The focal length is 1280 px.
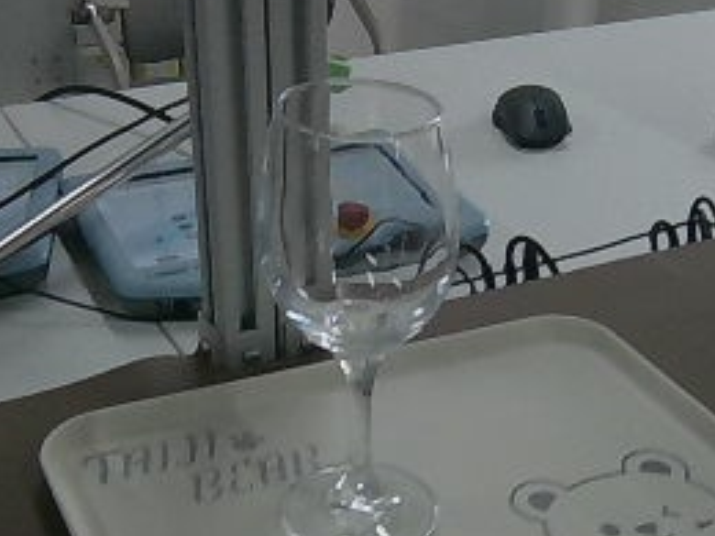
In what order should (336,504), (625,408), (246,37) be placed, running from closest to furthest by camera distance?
(336,504) → (246,37) → (625,408)

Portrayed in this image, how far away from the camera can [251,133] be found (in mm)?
620

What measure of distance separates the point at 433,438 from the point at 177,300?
0.35 metres

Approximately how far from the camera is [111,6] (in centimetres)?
220.9

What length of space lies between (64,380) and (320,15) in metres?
0.36

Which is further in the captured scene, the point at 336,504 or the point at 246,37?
the point at 246,37

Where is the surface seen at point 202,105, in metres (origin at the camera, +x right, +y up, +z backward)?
(-0.072, 0.076, -0.612)

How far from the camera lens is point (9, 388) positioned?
844mm

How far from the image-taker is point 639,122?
1309 mm

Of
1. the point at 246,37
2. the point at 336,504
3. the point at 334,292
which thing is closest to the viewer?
the point at 334,292

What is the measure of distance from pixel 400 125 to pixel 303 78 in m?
0.13

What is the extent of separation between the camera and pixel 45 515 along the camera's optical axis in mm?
566

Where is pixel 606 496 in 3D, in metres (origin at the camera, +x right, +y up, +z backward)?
(0.115, -0.105, -0.579)

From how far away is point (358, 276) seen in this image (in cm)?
48.1

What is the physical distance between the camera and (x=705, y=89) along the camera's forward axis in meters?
1.40

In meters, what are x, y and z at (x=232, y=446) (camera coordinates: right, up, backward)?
(-0.060, -0.086, -0.611)

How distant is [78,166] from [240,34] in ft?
1.90

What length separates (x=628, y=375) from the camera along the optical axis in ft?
2.19

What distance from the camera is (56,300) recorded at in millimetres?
950

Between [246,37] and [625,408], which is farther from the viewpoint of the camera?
[625,408]

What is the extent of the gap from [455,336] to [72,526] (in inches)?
9.32

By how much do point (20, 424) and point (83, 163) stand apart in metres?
0.56
